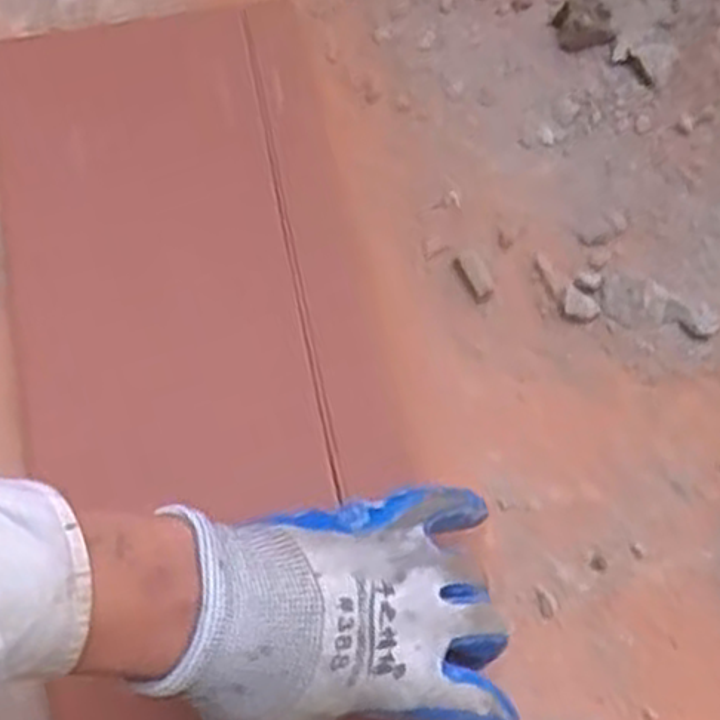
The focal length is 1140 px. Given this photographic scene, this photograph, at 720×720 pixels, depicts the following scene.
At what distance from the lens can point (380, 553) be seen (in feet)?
1.532

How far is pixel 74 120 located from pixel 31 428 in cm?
18.4

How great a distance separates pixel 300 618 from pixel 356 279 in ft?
0.760

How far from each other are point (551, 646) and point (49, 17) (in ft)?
1.535

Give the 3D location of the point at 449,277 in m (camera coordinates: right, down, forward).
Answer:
(0.049, -0.044, 0.620)

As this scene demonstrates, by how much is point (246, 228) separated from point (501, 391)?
0.161 meters

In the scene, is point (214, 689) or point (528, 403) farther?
point (528, 403)

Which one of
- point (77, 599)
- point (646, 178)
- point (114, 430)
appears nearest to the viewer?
point (77, 599)

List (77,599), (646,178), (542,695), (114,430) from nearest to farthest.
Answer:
1. (77,599)
2. (542,695)
3. (114,430)
4. (646,178)

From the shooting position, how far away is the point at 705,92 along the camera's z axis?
0.674 meters

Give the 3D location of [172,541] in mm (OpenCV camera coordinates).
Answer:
(-67, 65, 406)

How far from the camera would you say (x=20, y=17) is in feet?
2.287

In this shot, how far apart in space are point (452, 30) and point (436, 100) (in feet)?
0.175

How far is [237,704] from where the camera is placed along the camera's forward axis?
42.0 cm

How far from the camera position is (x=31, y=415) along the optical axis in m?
0.585

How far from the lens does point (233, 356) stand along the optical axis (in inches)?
23.55

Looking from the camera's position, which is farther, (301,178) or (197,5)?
(197,5)

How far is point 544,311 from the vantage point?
61.5 cm

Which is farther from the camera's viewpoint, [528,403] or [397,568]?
[528,403]

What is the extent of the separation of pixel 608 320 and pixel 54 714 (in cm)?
34.3

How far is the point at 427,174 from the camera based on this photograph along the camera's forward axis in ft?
2.148

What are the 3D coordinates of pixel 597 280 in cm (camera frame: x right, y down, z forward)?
(13.0, -4.3, 62.1)

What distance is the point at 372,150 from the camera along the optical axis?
2.151 feet
